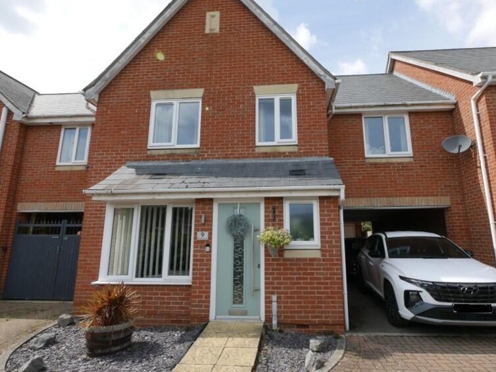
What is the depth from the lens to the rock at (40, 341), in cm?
402.4
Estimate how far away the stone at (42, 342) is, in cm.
402.4
